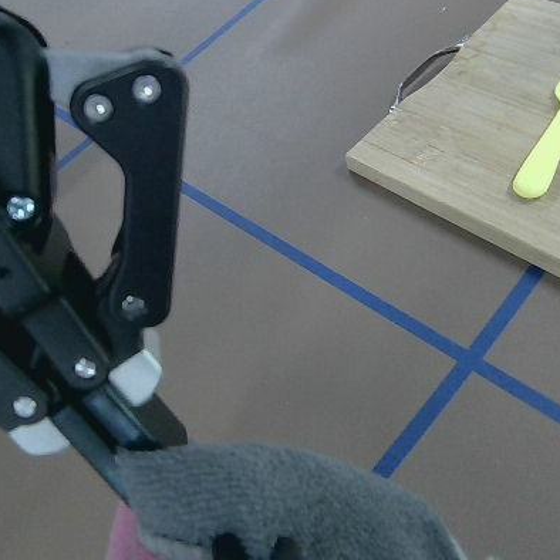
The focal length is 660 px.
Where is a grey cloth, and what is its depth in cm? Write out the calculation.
Position in the image: (196, 492)
Endpoints: (130, 501), (421, 501)
Apparent span = 421 - 130 = 291 px
Real span ≈ 7.9 cm
Depth = focal length · real span / apparent span = 660 · 7.9 / 291 = 17.9 cm
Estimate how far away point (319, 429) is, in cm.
40.1
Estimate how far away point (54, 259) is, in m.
0.165
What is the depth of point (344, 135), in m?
0.553
